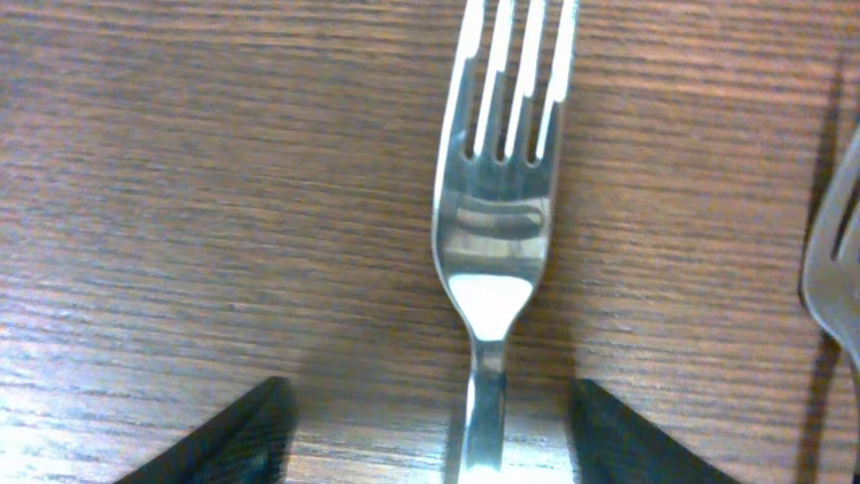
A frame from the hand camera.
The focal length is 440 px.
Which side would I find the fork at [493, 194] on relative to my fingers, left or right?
My answer: right.

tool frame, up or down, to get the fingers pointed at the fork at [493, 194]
You'd move up.

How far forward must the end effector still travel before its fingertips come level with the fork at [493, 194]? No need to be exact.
Around 0.02 m to go.

